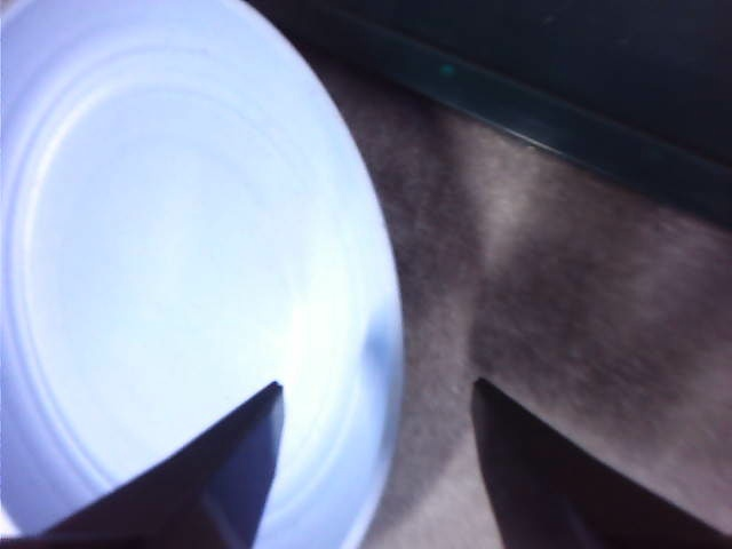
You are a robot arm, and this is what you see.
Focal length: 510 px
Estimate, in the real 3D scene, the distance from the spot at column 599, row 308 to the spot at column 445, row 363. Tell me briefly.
They're about 0.040 m apart.
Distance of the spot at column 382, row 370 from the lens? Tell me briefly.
0.130 m.
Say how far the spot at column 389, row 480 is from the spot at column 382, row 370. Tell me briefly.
Around 0.036 m, point to point.
